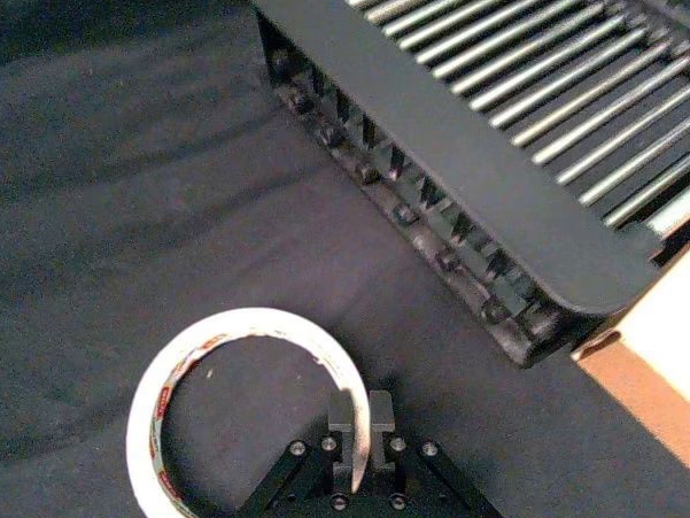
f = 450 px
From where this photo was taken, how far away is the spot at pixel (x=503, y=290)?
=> Its depth is about 19.6 centimetres.
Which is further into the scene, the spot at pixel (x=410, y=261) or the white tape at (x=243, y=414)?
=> That's the spot at pixel (x=410, y=261).
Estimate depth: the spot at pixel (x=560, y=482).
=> 17.9 centimetres or so.
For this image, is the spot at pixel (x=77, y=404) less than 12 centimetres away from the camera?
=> Nope.
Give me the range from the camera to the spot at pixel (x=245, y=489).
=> Depth: 18.1 centimetres.
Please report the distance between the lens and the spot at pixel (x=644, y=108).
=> Estimated at 26.6 centimetres.
